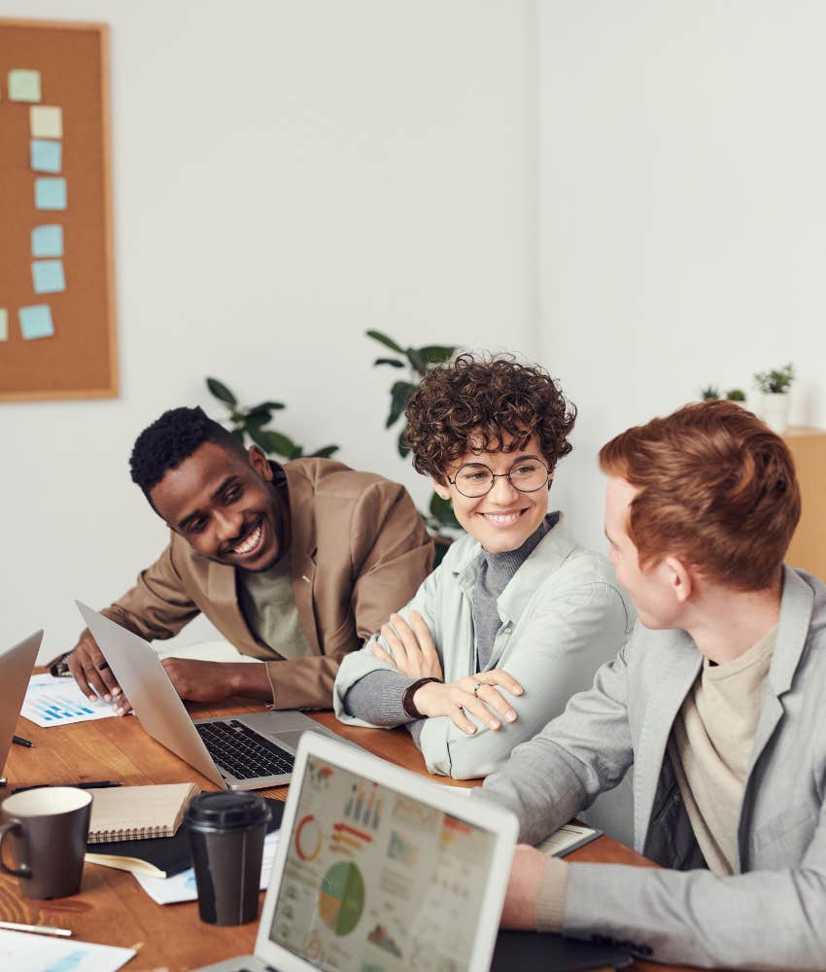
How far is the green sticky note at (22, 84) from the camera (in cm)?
368.2
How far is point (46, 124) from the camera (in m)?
3.717
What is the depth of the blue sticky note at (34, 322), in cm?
376.4
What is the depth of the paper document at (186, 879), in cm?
125.0
